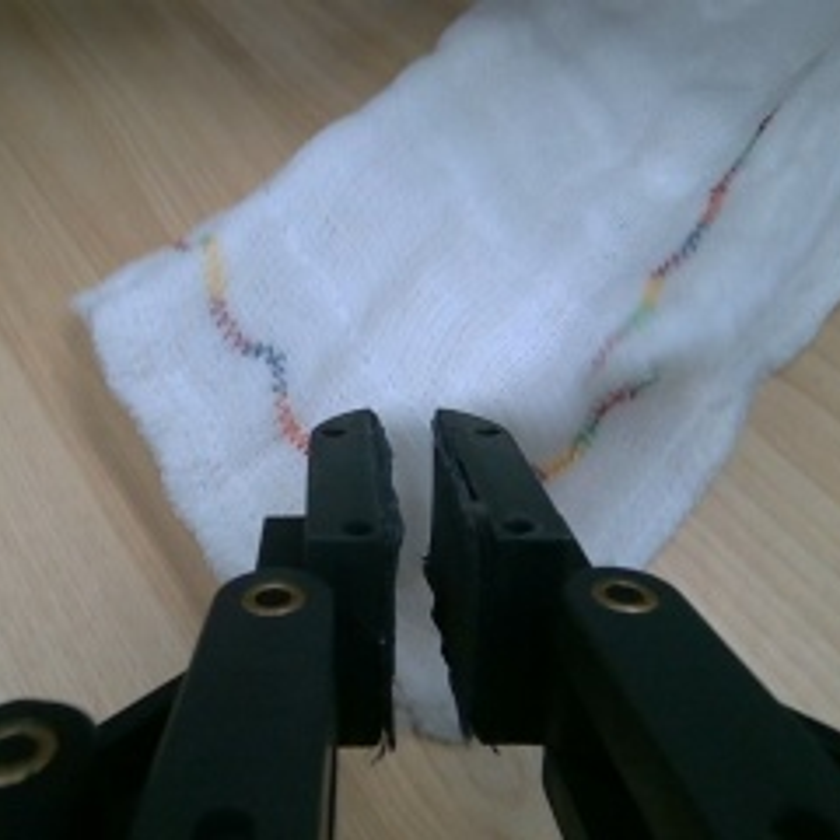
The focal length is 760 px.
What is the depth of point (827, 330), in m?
0.19
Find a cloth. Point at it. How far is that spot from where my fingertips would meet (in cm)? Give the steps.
Where the fingertips would meet: at (402, 464), depth: about 11.2 cm
Cloth: at (561, 239), depth: about 18.8 cm
Ahead = object depth - fingertip depth = 18.8 - 11.2 = 7.6 cm
Right of the fingertips: about 4.6 cm
Down from the fingertips: about -5.1 cm
Distance = sqrt(ahead^2 + right^2 + down^2) = sqrt(7.6^2 + 4.6^2 + (-5.1)^2) = 10.2 cm
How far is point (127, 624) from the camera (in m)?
0.14
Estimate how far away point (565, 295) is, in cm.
18.1
